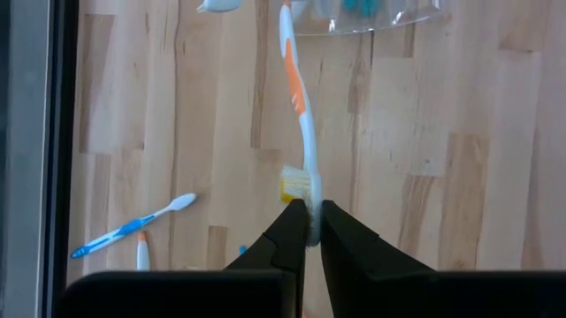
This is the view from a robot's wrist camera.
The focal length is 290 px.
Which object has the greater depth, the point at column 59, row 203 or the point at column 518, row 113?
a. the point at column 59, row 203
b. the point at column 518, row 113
a
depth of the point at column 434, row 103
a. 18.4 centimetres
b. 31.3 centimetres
b
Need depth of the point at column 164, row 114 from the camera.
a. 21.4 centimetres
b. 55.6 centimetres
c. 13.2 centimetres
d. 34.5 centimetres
d
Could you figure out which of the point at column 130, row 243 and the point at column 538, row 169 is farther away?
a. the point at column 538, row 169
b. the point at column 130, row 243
b
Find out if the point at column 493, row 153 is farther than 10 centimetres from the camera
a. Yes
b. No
a
